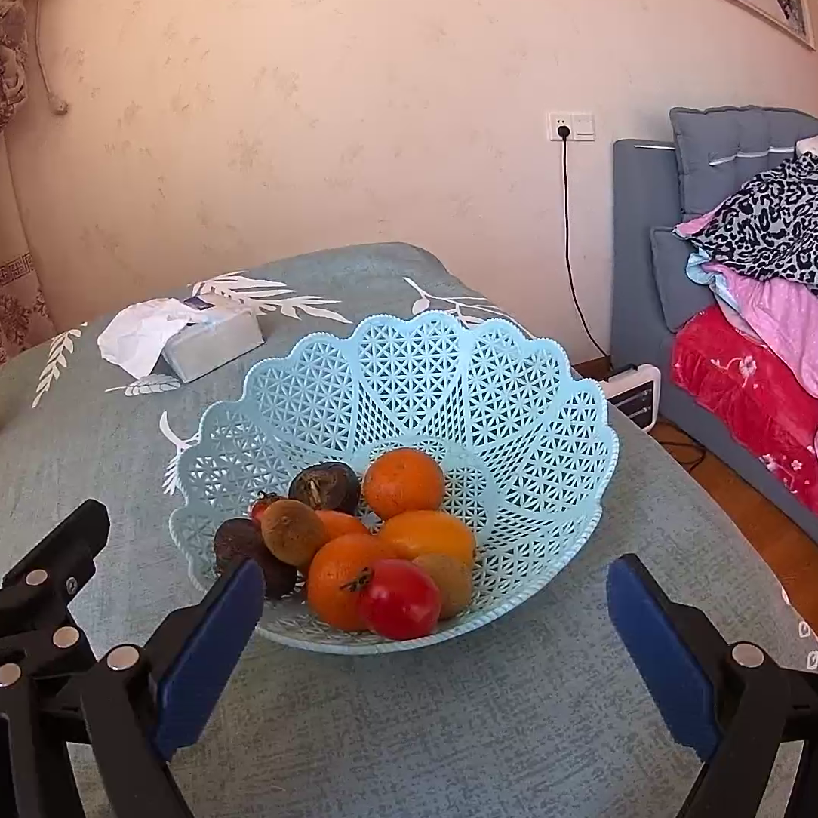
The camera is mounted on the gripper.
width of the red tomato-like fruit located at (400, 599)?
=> 2.6 centimeters
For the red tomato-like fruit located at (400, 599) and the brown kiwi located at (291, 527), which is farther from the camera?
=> the brown kiwi
